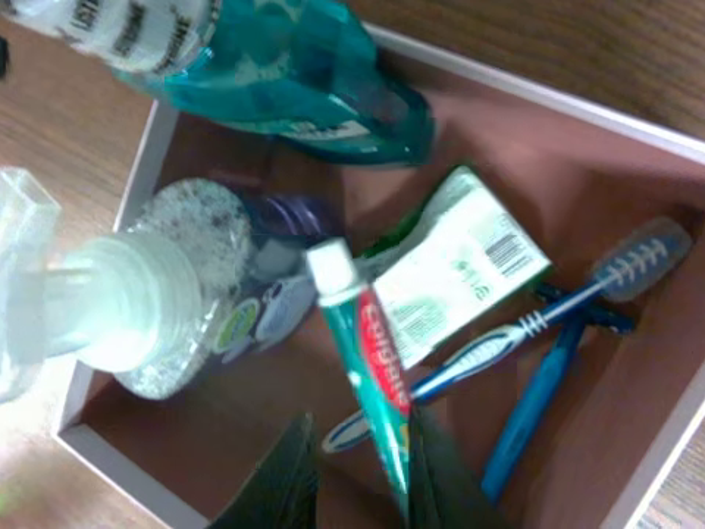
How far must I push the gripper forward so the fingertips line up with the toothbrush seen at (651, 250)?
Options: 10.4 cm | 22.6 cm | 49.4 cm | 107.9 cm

10.4 cm

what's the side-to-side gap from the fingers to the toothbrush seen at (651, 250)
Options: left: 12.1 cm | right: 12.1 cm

right: 12.1 cm

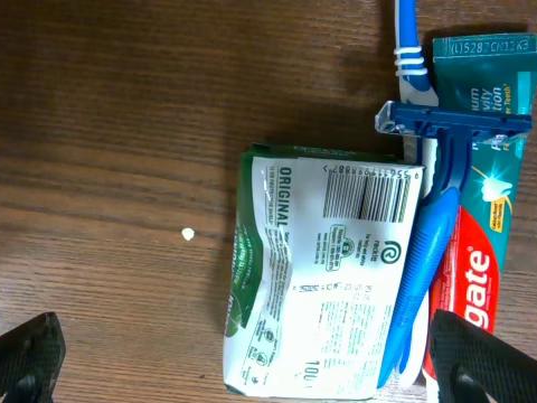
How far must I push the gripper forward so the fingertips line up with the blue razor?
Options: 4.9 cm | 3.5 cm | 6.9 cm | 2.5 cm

3.5 cm

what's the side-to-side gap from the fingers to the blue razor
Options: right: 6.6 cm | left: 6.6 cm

right: 6.6 cm

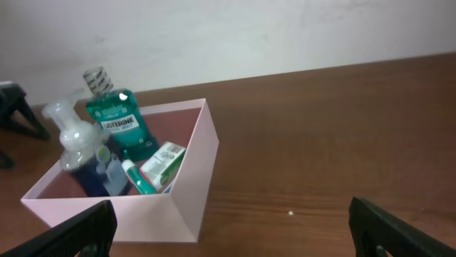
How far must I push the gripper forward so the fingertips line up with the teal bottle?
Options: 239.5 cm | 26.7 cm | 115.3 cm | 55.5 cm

26.7 cm

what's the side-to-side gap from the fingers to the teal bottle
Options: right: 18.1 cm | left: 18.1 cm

left: 18.1 cm

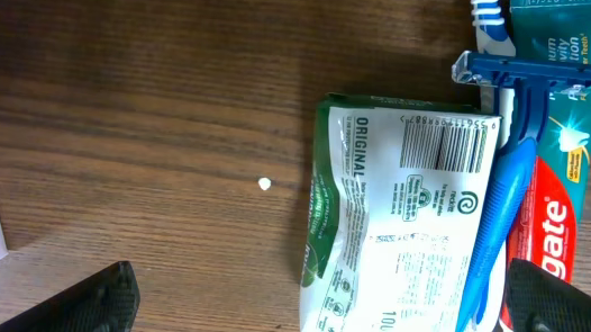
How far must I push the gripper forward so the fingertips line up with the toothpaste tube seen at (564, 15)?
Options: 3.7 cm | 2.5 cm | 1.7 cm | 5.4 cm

5.4 cm

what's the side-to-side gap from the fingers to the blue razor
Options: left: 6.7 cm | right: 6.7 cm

right: 6.7 cm

